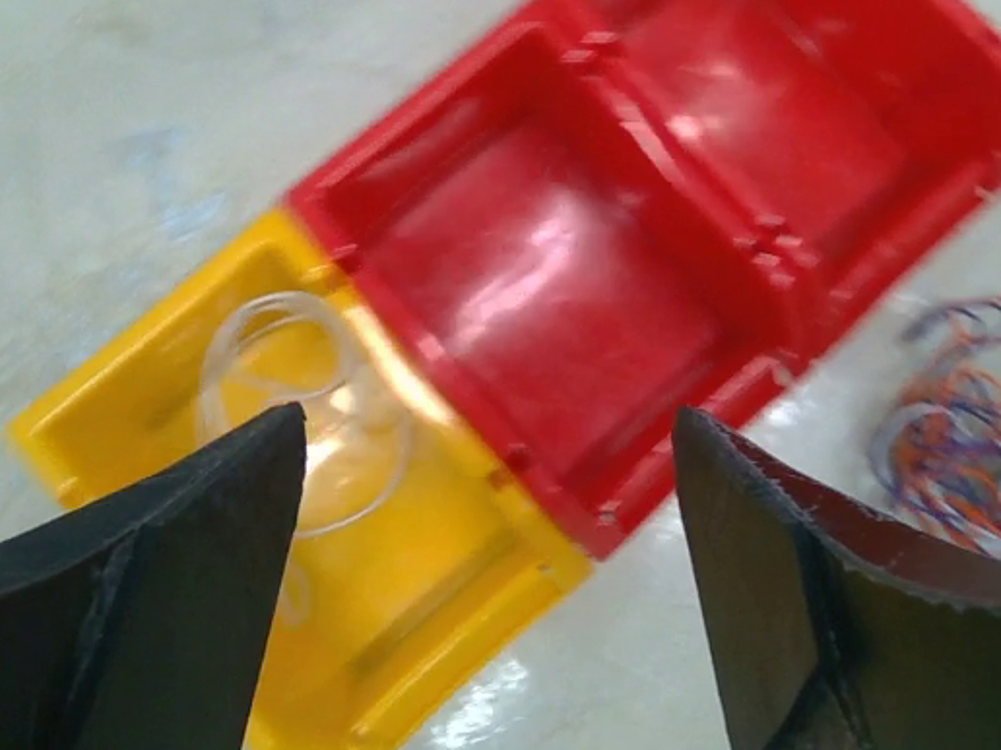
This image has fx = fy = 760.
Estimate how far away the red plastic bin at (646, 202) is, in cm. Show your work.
Actual span ≈ 17.5 cm
Edge pixels: (532, 3), (834, 342)
Span in pixels = √((834 - 532)² + (342 - 3)²) = 454 px
Distance from the camera = focal length · actual span / span in pixels = 760 · 17.5 / 454 = 29.3 cm
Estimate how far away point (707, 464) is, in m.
0.122
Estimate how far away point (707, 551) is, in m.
0.122
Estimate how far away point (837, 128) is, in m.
0.351
